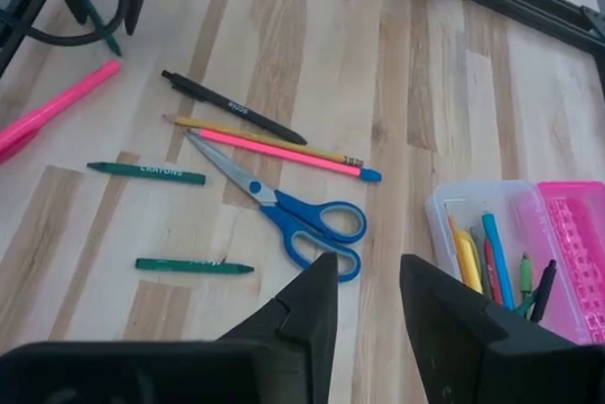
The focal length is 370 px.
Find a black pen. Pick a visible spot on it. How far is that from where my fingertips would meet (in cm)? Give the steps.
Where the fingertips would meet: at (371, 266), depth ≈ 10.9 cm
Black pen: at (184, 84), depth ≈ 33.0 cm
Ahead = object depth − fingertip depth = 33.0 − 10.9 = 22.1 cm
Right of the fingertips ≈ -14.8 cm
Down from the fingertips ≈ -12.7 cm
Total distance = √(ahead² + right² + down²) = √(22.1² + (-14.8)² + (-12.7)²) = 29.5 cm
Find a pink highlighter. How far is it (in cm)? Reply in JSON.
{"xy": [2, 146], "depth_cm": 26.3}
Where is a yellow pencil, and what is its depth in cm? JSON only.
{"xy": [184, 121], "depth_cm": 32.1}
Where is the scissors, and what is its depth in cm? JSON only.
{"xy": [296, 217], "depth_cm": 32.6}
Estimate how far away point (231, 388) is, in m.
0.04
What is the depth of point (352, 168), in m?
0.36
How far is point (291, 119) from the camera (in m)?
0.36
